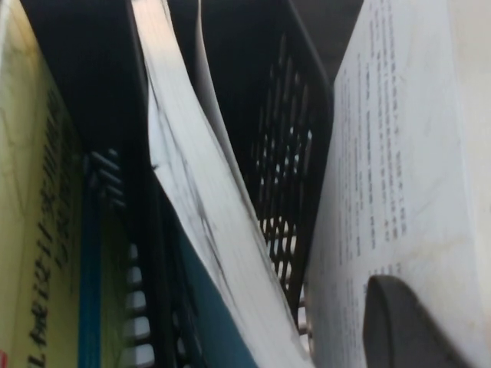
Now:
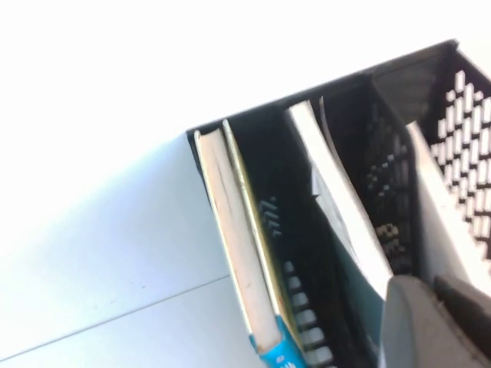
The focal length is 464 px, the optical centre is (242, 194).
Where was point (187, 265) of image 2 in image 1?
out of view
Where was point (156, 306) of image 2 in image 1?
out of view
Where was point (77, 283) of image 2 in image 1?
out of view
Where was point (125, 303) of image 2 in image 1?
out of view
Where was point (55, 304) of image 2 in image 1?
out of view
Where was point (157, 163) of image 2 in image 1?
out of view
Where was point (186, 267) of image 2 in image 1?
out of view
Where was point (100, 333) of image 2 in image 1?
out of view
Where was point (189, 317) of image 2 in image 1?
out of view
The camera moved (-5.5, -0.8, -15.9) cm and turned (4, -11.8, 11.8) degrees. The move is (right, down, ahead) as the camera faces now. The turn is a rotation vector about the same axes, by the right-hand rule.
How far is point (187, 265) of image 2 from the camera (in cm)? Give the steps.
In image 1: out of view, so can't triangulate
Estimated depth ~ 63.1 cm
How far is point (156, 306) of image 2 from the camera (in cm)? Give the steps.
In image 1: out of view, so can't triangulate
Estimated depth ~ 62.2 cm
